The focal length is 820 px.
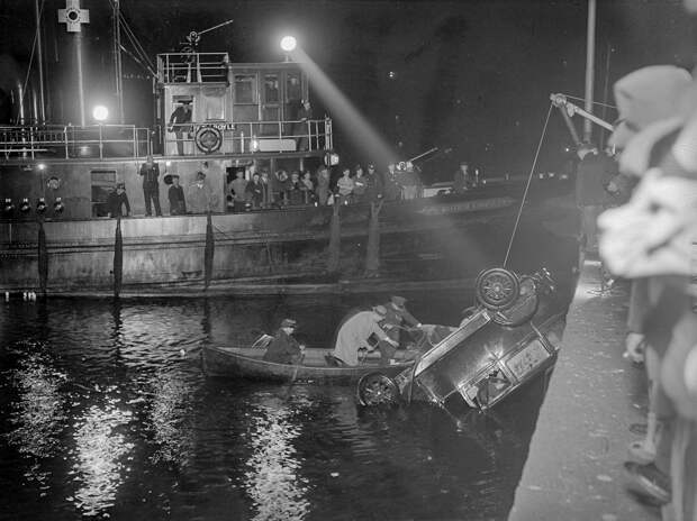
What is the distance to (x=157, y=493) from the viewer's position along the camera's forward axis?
1038 centimetres

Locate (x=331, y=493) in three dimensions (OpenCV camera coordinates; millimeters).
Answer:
(-217, 2907, 10242)

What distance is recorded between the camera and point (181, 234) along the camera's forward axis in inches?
917

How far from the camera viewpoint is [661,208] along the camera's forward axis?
2.37m

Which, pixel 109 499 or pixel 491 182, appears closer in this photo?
pixel 109 499

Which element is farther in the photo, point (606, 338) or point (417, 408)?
point (417, 408)

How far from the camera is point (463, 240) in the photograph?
2641cm

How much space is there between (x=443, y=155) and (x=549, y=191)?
2261 cm

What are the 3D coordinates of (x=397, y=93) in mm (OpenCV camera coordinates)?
(3747, -12791, 62969)

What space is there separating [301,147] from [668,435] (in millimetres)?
24066

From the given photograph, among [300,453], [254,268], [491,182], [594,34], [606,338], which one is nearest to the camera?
[606,338]

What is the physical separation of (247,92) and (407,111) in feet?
122

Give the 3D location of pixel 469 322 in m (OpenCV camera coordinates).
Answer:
(1.78, 0.92, 12.11)

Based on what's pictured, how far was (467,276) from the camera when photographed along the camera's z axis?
80.2ft

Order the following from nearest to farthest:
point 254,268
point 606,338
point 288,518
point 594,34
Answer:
point 606,338 < point 288,518 < point 594,34 < point 254,268

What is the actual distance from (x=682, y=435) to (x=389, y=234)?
22273 millimetres

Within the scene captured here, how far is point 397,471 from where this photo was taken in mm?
11031

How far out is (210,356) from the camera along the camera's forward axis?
15133mm

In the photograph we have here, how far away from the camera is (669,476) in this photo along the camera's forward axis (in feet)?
10.8

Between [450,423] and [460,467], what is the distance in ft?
5.02

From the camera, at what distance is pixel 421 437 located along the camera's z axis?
12.2 metres

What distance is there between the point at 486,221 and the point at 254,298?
8176 mm
